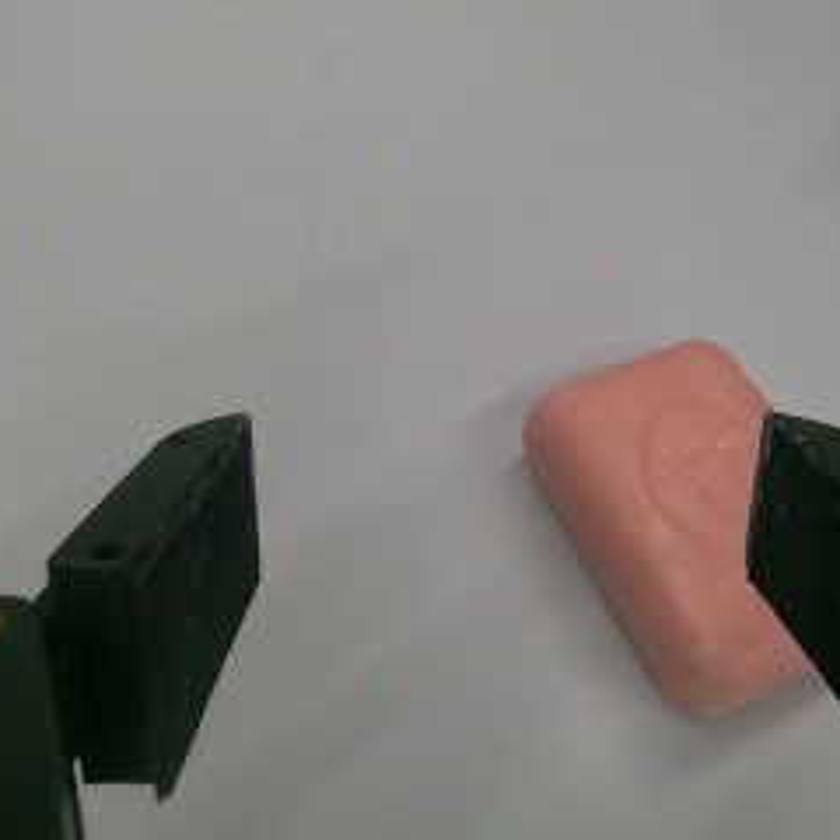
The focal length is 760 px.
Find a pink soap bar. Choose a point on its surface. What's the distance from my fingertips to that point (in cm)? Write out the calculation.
Where the fingertips would meet: pixel (488, 470), depth ≈ 11.4 cm
Pink soap bar: pixel (642, 432), depth ≈ 16.9 cm
Forward = object depth - fingertip depth = 16.9 - 11.4 = 5.5 cm
Right of the fingertips ≈ 3.9 cm
Down from the fingertips ≈ -0.5 cm
Total distance = √(forward² + right² + down²) = √(5.5² + 3.9² + (-0.5)²) = 6.8 cm
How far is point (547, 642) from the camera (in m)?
0.171
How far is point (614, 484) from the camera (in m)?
0.163
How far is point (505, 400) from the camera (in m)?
0.205
